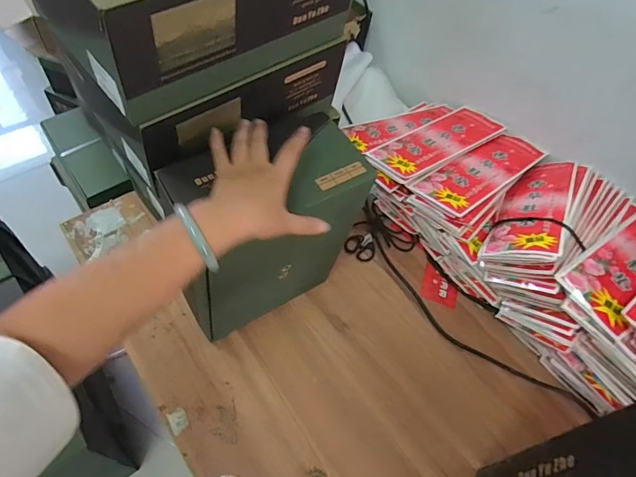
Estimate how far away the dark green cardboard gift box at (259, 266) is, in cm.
64.2
